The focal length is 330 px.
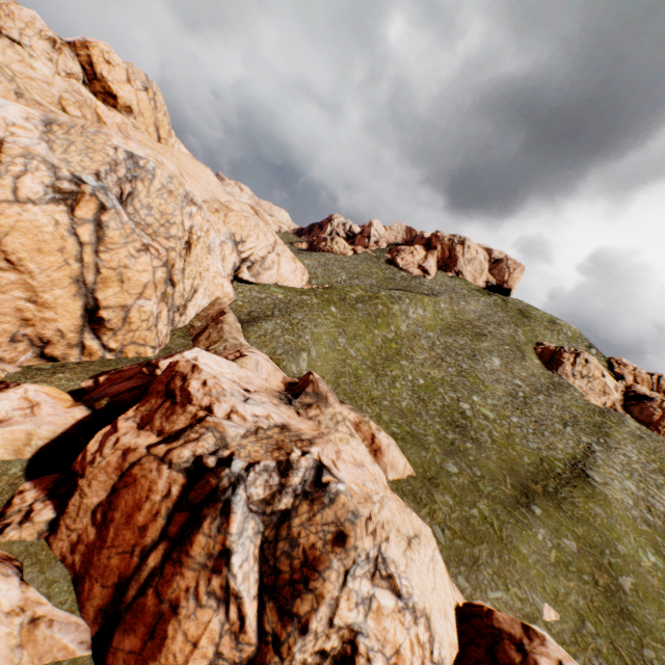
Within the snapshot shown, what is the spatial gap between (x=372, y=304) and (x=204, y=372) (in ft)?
120

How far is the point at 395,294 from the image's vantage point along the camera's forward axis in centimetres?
5581

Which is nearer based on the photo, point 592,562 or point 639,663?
point 639,663

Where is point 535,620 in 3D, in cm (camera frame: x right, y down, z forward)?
(1058, 1501, 1731)

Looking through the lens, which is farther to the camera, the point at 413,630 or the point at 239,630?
the point at 413,630

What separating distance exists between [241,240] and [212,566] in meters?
36.1

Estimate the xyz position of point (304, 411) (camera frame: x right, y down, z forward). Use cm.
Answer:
(-196, 566, 2367)

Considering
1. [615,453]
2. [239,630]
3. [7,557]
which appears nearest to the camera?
[239,630]

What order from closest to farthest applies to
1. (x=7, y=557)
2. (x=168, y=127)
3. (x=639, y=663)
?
(x=7, y=557), (x=639, y=663), (x=168, y=127)

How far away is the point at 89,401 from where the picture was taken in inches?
732

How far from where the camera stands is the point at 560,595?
63.4 ft

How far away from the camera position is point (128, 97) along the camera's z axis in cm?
3866

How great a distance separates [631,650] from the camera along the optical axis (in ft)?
57.0

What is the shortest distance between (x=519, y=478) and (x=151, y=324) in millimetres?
33188

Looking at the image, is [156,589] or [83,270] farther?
[83,270]

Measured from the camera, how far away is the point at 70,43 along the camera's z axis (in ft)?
115

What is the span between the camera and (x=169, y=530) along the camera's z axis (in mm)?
11766

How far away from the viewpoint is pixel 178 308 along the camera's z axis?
97.6 feet

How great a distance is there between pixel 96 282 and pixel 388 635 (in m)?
24.4

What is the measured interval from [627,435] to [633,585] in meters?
29.1

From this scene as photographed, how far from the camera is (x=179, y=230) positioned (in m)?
26.2

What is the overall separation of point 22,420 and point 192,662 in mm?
14085

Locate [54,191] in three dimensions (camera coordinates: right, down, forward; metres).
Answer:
(-15.83, -8.02, 18.94)
